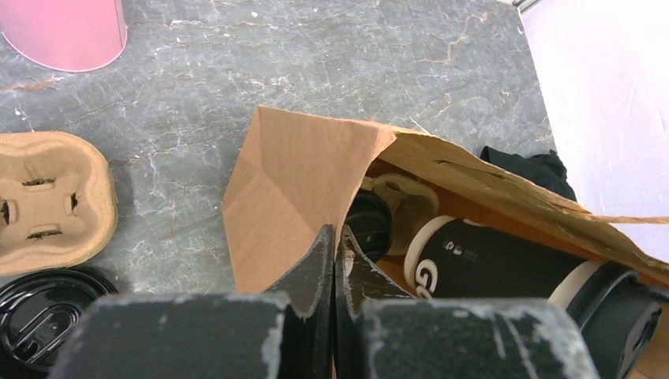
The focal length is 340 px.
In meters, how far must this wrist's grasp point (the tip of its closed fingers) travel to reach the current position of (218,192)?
0.277

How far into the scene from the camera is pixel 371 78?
1.745 feet

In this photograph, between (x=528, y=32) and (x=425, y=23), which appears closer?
(x=425, y=23)

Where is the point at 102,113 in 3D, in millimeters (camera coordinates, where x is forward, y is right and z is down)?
(352, -248, -80)

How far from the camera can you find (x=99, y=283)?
0.923 feet

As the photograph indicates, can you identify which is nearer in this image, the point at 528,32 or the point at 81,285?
the point at 81,285

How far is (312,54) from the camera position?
1.602 feet

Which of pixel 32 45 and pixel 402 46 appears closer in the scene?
pixel 32 45

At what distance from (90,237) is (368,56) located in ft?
1.444

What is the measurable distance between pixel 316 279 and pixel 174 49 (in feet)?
1.350

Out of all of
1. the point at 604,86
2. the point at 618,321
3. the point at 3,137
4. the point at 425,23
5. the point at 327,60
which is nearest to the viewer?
the point at 618,321

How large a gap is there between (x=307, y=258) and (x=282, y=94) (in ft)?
1.265

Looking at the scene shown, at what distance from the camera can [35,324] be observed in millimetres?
264

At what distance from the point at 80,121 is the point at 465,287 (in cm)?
38.6

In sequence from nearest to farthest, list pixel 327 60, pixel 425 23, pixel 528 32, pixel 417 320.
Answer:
pixel 417 320, pixel 327 60, pixel 425 23, pixel 528 32

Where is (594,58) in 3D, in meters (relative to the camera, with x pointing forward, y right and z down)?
(0.697, 0.525, -0.272)

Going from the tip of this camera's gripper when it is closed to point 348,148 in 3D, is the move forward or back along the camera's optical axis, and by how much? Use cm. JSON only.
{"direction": "back", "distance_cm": 1.9}

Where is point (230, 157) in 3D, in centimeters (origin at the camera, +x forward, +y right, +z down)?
(40.4, -13.0, -3.9)

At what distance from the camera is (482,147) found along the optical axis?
620 mm

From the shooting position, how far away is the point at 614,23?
665 mm

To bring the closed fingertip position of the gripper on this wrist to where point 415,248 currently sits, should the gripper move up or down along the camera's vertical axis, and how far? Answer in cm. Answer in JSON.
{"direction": "down", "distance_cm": 2.1}

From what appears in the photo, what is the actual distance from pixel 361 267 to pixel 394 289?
16mm

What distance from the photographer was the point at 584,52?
0.713 meters

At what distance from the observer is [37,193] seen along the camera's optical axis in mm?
289

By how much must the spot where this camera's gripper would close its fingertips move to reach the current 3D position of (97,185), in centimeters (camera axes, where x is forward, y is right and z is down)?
(12.8, -19.7, -2.3)

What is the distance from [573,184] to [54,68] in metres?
0.908

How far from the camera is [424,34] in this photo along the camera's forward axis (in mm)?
611
